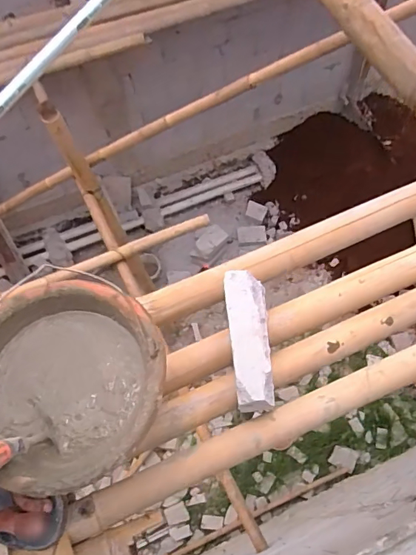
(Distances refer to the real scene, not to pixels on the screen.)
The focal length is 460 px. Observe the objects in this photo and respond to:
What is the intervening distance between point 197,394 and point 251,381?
10.5cm

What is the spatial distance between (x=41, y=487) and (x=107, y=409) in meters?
0.12

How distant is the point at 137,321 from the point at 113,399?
10.1cm

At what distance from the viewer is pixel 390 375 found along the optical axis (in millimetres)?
652

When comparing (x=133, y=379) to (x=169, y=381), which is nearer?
(x=133, y=379)

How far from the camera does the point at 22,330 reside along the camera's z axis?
61.5 cm

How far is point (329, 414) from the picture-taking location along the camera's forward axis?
631 mm

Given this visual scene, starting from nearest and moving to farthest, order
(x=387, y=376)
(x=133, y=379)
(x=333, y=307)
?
(x=133, y=379) < (x=387, y=376) < (x=333, y=307)

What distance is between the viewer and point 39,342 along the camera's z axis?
61.3 cm

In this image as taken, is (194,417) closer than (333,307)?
Yes

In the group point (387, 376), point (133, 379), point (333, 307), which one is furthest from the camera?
point (333, 307)

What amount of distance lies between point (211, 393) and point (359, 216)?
1.309 ft

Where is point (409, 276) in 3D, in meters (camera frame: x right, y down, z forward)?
(0.336, 0.005, 0.751)

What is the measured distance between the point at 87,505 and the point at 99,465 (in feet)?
0.58

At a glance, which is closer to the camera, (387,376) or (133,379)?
(133,379)

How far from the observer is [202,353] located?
0.71m

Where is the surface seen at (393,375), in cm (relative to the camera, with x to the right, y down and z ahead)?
(27.9, 15.0, 65.3)

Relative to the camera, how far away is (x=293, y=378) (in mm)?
704

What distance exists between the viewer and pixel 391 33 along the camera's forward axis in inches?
43.84

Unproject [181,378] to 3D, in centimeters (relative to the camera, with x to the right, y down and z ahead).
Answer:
(-3.9, 16.3, 71.0)

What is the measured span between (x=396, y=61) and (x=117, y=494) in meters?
1.06

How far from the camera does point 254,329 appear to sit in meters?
0.65

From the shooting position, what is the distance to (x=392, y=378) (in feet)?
2.14
